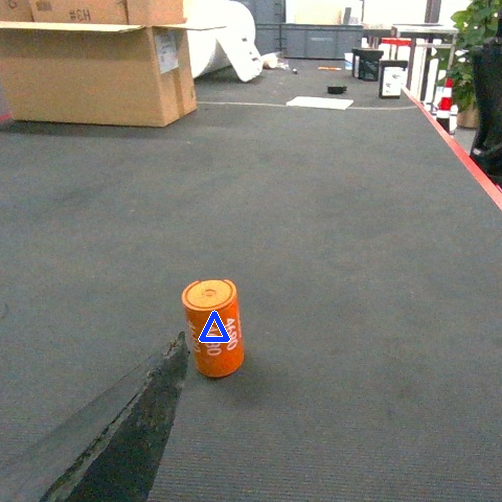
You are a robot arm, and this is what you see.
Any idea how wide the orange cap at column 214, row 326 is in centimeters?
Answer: 4.4 cm
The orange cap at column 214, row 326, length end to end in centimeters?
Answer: 9.1 cm
